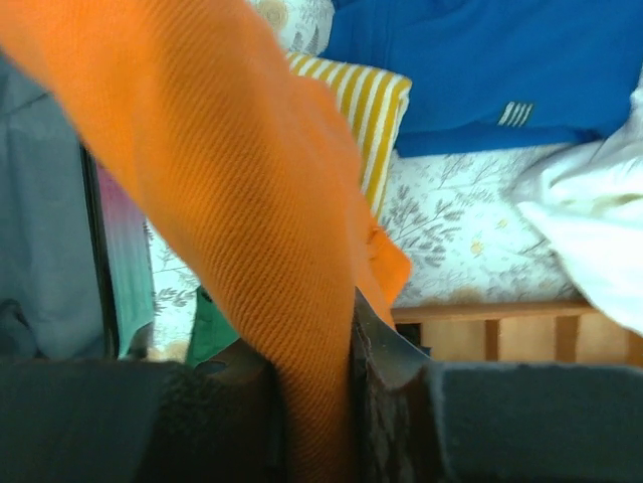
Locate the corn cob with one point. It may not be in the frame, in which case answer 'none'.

none

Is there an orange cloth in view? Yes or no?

yes

